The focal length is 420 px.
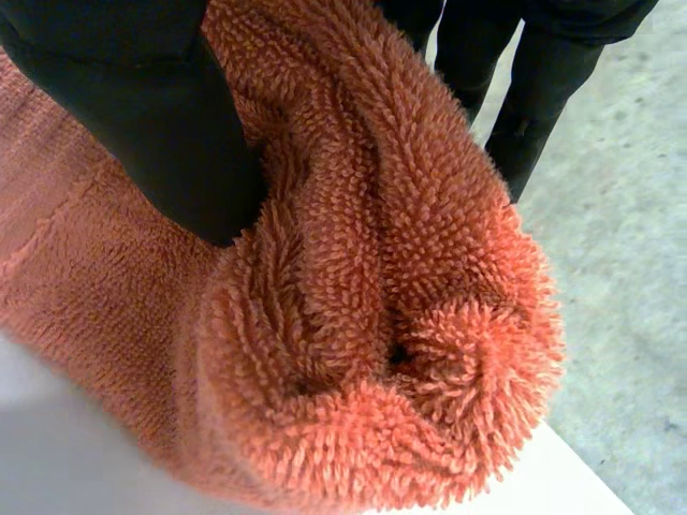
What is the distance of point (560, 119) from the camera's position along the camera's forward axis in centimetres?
57.0
